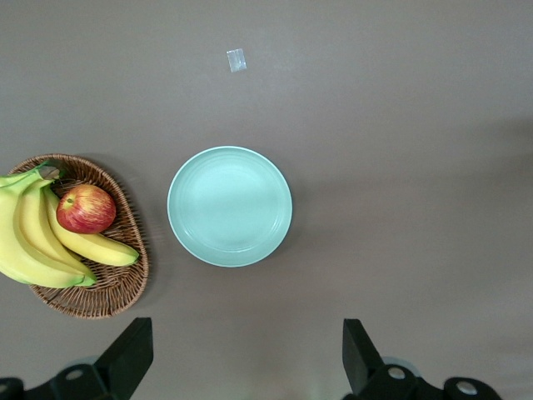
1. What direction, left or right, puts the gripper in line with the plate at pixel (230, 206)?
Going by the photo, left.
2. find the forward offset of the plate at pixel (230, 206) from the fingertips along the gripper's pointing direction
The plate at pixel (230, 206): 37.2 cm.
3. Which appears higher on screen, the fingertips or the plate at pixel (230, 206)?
In the 2D image, the plate at pixel (230, 206) appears higher than the fingertips.
